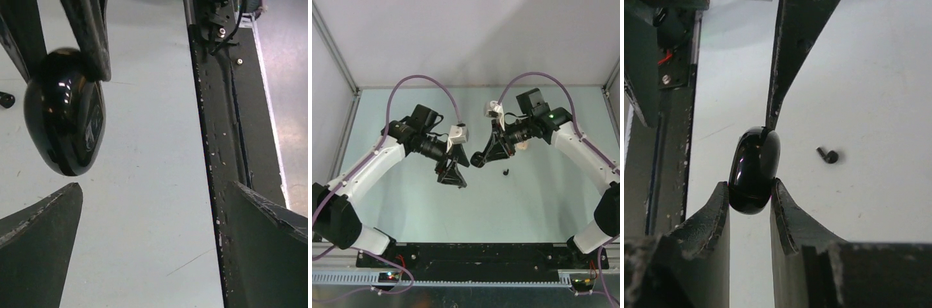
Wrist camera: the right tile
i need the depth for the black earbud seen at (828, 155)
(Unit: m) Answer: 0.370
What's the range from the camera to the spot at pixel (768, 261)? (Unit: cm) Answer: 6.3
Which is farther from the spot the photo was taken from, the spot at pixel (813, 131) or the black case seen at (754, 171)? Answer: spot at pixel (813, 131)
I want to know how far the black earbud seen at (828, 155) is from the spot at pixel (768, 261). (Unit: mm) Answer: 315
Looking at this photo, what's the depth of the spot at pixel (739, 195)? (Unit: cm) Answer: 11.8
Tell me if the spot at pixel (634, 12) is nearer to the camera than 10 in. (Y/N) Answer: Y
